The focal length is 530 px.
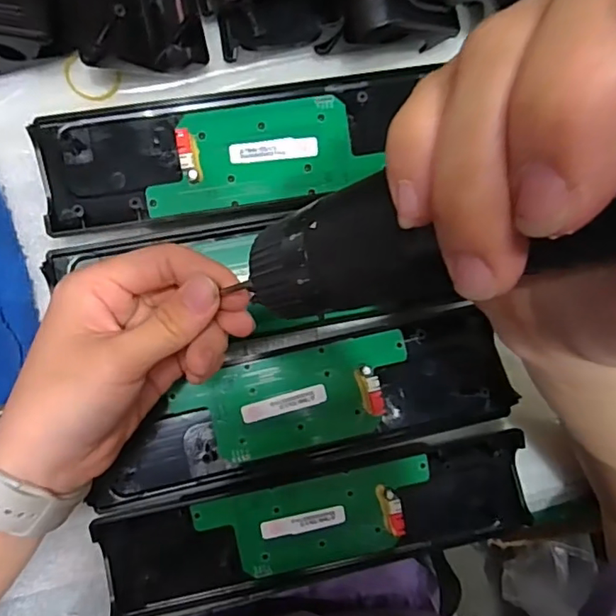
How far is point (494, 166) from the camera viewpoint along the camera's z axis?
0.102m

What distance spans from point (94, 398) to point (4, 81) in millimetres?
205

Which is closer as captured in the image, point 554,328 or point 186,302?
point 554,328

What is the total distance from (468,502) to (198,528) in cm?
16.3

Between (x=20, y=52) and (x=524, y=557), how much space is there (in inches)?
44.70

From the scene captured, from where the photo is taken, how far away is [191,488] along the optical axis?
0.949ft

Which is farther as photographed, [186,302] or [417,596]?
[417,596]

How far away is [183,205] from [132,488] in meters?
0.161

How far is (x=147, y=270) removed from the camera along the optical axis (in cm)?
23.0

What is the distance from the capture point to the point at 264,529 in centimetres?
29.2

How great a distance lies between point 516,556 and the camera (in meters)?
1.053

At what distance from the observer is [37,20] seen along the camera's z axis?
273mm

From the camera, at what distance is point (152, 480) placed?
28.8cm

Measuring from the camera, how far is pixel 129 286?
9.03 inches

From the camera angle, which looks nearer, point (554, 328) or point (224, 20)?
point (554, 328)

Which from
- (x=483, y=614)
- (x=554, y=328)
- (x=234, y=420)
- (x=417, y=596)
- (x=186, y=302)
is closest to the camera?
(x=554, y=328)

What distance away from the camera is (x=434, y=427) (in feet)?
1.056

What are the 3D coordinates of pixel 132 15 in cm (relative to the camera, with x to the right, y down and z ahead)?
(-9.6, -15.5, 30.0)

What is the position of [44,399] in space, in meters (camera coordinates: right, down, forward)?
(-0.106, 0.037, 0.202)

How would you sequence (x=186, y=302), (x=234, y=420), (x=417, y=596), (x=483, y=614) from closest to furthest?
(x=186, y=302), (x=234, y=420), (x=417, y=596), (x=483, y=614)

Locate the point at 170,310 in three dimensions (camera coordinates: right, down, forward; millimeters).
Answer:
(-58, 2, 222)

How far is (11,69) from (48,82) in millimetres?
19

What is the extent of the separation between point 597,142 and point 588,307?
0.151ft
